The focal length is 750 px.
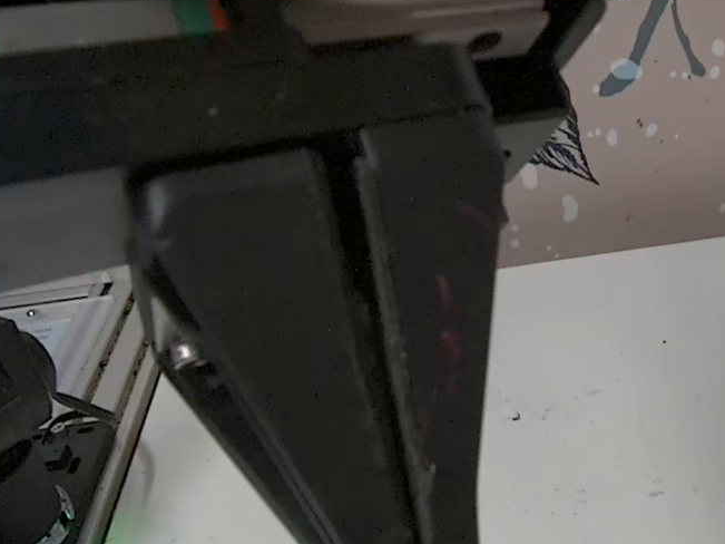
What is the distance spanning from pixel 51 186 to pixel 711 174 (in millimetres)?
747

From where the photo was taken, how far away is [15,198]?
0.286ft

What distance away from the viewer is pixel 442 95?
0.10 m

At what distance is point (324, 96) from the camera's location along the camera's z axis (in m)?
0.09

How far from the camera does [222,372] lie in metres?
0.09

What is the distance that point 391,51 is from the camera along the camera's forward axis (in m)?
0.10

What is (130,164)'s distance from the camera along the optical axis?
0.288ft

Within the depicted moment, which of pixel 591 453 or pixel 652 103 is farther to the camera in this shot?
pixel 652 103

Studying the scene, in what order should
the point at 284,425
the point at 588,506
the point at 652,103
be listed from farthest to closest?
the point at 652,103, the point at 588,506, the point at 284,425

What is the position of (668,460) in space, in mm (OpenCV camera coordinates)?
(198, 114, 454)

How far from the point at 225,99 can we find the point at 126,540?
1.480ft

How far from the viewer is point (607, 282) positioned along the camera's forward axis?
636mm

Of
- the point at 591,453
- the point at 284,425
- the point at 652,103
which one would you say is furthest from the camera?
the point at 652,103

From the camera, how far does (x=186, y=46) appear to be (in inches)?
3.62

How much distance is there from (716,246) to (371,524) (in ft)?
2.15

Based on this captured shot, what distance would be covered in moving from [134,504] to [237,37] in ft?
1.54

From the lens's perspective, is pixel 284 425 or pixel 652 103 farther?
pixel 652 103

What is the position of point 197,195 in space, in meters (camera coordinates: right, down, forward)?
(-0.018, -0.008, 0.089)

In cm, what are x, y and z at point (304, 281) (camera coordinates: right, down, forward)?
(-0.6, 0.1, 9.2)

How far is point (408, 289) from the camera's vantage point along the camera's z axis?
0.10m

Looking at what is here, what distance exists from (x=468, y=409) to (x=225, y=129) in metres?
0.04

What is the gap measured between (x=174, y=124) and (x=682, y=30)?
68.2cm
